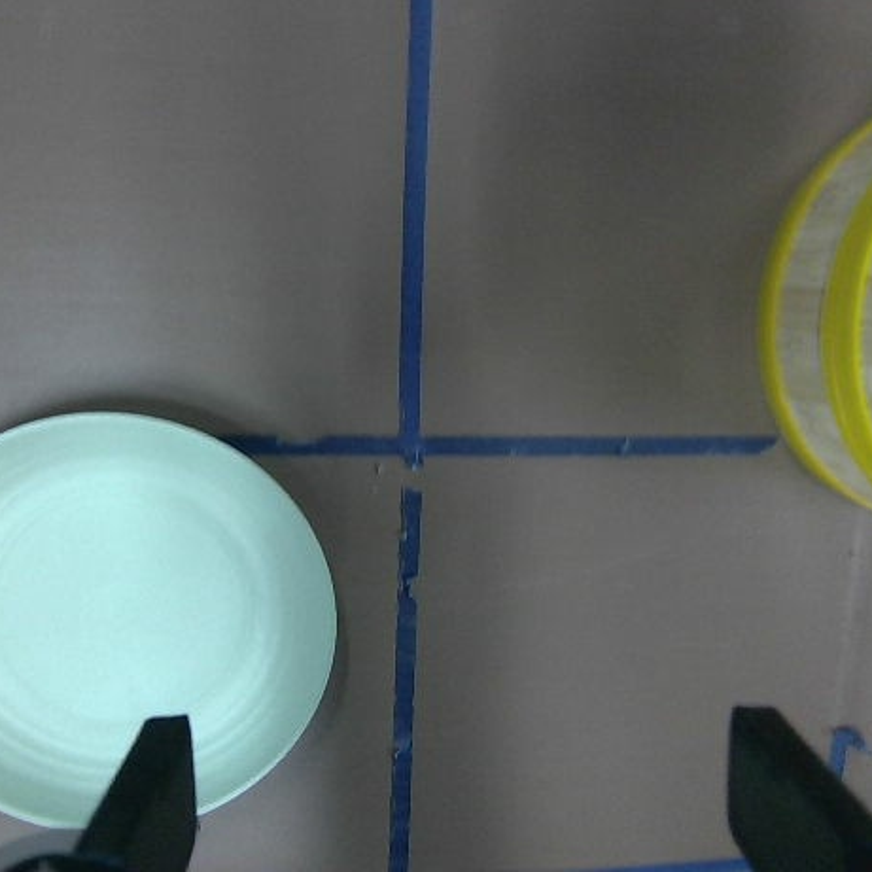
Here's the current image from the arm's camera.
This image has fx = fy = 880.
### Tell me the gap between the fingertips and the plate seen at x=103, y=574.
Roughly 11.4 inches.

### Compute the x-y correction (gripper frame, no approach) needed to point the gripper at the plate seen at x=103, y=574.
5.8 inches left and 1.7 inches down.

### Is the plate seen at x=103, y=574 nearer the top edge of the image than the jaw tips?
Yes.

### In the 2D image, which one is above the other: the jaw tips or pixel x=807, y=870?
The jaw tips.

